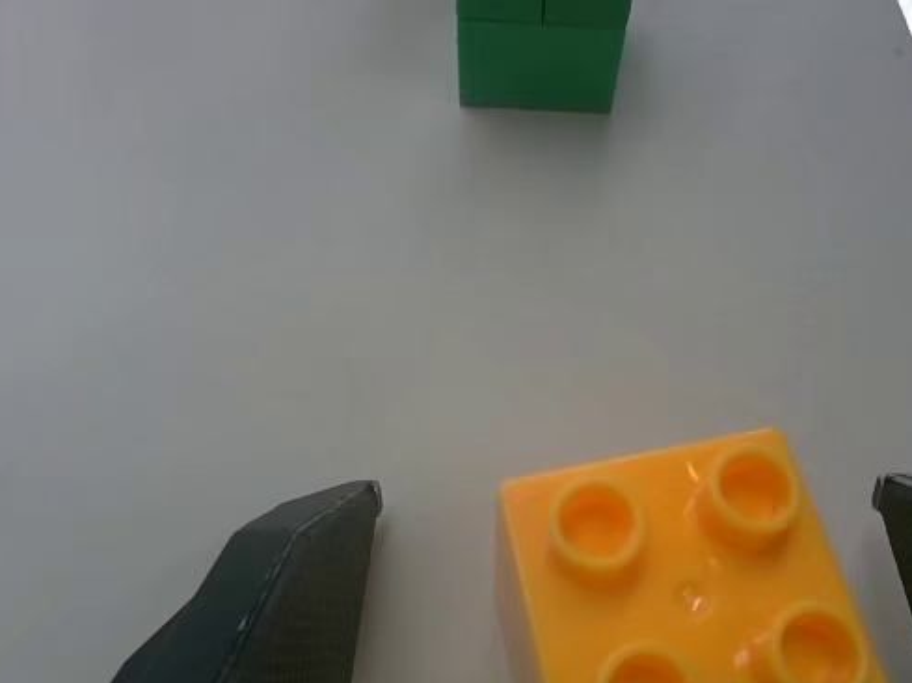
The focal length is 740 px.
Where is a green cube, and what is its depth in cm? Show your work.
Pixel: (522, 66)
Endpoints: (457, 61), (617, 72)
Apparent size = √((617 - 457)² + (72 - 61)²) = 160 px
Real size ≈ 2.9 cm
Distance = focal length × real size / apparent size = 740 × 2.9 / 160 = 13.4 cm
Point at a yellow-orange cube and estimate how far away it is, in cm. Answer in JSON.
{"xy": [691, 650], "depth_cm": 7.4}
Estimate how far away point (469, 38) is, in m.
0.127
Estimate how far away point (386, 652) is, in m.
0.095
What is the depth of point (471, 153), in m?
0.137
